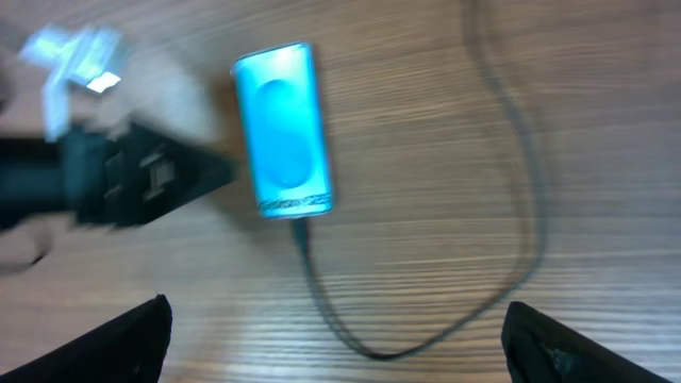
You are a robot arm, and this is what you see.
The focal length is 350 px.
> I'm curious how long the phone at (272, 72) is. Tell me briefly.
The length of the phone at (272, 72) is about 146 millimetres.
